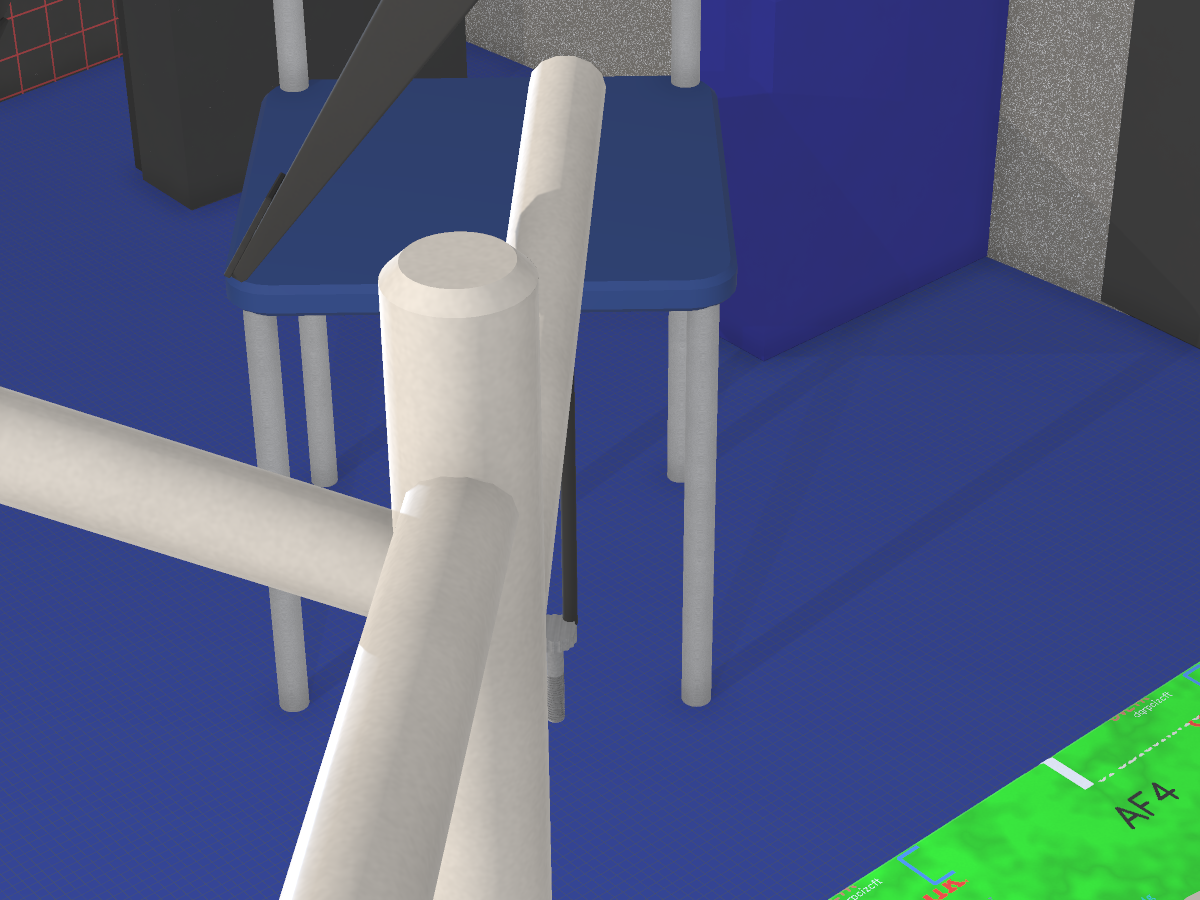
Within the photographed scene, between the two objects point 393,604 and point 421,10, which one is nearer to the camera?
point 393,604

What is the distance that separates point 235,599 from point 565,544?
7.317 feet

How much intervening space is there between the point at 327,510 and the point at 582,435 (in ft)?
8.464

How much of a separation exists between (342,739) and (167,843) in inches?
83.95

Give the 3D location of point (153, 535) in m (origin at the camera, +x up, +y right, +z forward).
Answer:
(-0.009, -0.045, 0.264)

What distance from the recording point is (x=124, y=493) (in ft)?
0.859

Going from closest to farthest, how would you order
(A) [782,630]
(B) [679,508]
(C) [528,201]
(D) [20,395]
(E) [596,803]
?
(D) [20,395], (C) [528,201], (E) [596,803], (A) [782,630], (B) [679,508]

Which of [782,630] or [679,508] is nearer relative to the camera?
[782,630]

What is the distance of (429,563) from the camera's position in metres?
0.239

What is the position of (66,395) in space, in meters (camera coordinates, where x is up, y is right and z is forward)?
(0.061, -0.600, 2.921)

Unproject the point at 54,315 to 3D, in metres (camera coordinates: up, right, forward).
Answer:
(0.159, -0.645, 3.072)

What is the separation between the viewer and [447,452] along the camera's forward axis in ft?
0.830

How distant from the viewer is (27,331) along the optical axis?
304.1cm

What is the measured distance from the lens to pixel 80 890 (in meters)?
2.241

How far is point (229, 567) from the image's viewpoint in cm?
26.6

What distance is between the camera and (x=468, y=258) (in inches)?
9.85

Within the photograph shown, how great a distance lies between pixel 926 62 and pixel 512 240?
2.659 metres

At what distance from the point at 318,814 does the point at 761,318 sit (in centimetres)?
275.1

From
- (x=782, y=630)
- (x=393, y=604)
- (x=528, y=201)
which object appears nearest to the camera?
(x=393, y=604)

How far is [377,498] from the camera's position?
108.04 inches

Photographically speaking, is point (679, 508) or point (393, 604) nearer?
point (393, 604)

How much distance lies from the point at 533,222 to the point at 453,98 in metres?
2.185

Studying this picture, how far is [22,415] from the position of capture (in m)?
0.262
